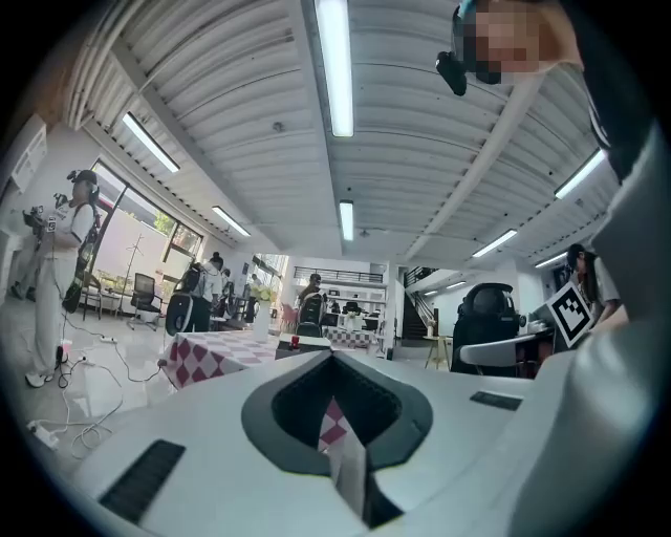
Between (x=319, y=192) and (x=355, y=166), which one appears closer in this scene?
(x=355, y=166)

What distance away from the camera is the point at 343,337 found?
2.369 metres

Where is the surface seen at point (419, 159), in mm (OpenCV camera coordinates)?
(1089, -1399, 1711)

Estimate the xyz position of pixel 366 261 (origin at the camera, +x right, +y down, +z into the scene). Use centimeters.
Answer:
(86.6, -13.2, 460.4)

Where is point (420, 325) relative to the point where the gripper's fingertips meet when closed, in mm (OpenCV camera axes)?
(3137, 2185, 5215)

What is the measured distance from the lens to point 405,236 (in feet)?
12.016

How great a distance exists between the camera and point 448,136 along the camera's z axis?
129.7 centimetres

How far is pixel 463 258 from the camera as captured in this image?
4.197m

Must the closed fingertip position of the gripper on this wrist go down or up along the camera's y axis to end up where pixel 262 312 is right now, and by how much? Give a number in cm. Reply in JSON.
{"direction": "down", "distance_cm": 23.3}

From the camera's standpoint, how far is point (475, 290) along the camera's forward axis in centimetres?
61.3

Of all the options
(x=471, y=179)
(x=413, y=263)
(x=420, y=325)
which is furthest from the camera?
(x=420, y=325)

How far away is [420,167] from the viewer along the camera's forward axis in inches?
71.70

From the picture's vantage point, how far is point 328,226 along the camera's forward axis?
137.02 inches

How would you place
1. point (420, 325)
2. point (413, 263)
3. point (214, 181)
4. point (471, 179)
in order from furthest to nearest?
point (420, 325), point (413, 263), point (214, 181), point (471, 179)

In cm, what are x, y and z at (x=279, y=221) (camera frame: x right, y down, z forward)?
(-141.3, -108.9, 367.7)

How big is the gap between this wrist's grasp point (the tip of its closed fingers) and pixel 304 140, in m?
2.310

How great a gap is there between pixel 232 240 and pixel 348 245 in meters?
3.792

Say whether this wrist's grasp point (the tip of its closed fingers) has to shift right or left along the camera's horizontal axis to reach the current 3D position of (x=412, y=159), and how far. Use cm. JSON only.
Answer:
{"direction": "right", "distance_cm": 98.7}

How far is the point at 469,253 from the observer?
150.17 inches

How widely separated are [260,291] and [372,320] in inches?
156.16

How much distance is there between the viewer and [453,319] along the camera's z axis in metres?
4.781

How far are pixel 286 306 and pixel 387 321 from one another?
11.998ft

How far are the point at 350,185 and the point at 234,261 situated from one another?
14.801 ft

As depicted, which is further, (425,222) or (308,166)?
(425,222)

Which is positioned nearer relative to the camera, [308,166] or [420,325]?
[308,166]

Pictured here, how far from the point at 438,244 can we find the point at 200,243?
22.172 ft

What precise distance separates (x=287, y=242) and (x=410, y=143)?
413.5cm
